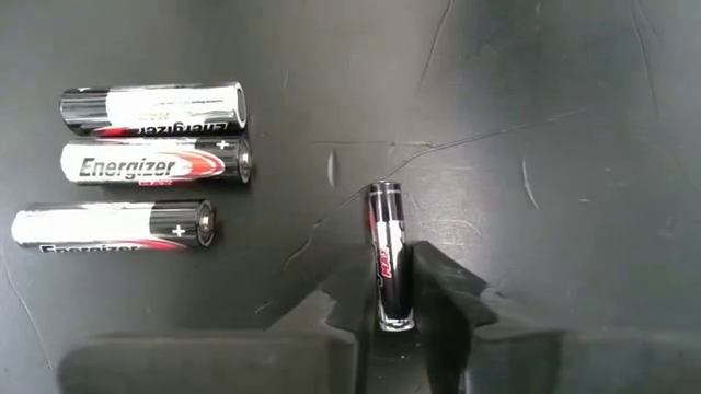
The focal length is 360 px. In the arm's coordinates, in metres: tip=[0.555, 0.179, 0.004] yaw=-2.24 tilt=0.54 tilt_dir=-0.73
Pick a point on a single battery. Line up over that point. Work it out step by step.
Single battery: pixel (390, 268)
Going straight down, the gripper lands at: (389, 259)
Error right in the picture ≈ -0.001 m
Error up in the picture ≈ -0.003 m
Picture right, in the arm's axes = (cos(yaw), sin(yaw)) = (cos(-2.24), sin(-2.24)) = (-0.620, -0.784)
Picture up, in the arm's axes = (-sin(yaw), cos(yaw)) = (0.784, -0.620)
Move = error right * picture right + error up * picture up = -0.001 * (-0.620, -0.784) + (-0.003) * (0.784, -0.620) = (-0.002, 0.003) m
Goal = tip + move = (0.555, 0.179) + (-0.002, 0.003) = (0.553, 0.182) m
Length of the move = sqrt((-0.002)^2 + 0.003^2) = 0.004 m
Lined up before moving (within 0.02 m)? 0.004 < 0.02, so yes
